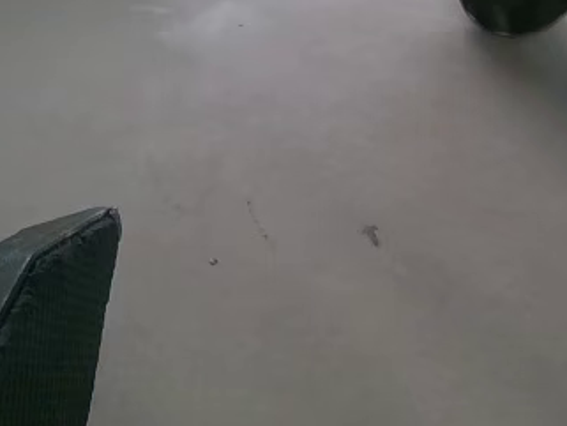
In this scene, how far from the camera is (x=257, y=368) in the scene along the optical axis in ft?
0.570

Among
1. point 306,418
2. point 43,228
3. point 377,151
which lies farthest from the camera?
point 377,151

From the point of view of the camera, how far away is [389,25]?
316mm

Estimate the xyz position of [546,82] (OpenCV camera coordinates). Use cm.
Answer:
(12.3, -6.1, 32.1)

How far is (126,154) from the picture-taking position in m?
0.212

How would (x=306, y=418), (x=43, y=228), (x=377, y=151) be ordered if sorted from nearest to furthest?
(x=43, y=228) → (x=306, y=418) → (x=377, y=151)

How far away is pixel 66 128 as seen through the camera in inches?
8.36

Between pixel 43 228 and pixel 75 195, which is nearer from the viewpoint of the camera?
pixel 43 228

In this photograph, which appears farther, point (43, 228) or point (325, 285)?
point (325, 285)

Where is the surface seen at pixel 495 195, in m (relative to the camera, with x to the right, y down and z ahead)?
(0.076, -0.006, 0.251)

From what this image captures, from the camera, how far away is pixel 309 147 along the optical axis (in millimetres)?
239

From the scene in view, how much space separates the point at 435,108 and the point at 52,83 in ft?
0.480

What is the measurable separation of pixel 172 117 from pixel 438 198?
0.094m

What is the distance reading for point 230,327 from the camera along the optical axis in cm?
18.0

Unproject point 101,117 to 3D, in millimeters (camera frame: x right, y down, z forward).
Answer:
(-57, -30, 220)

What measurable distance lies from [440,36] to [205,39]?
118mm

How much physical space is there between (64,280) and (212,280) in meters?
0.109

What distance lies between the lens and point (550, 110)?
30.4 cm

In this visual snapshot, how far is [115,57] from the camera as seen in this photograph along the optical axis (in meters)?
0.243

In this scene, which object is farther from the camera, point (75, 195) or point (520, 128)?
point (520, 128)

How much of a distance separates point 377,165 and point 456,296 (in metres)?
0.056

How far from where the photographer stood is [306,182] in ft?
0.743
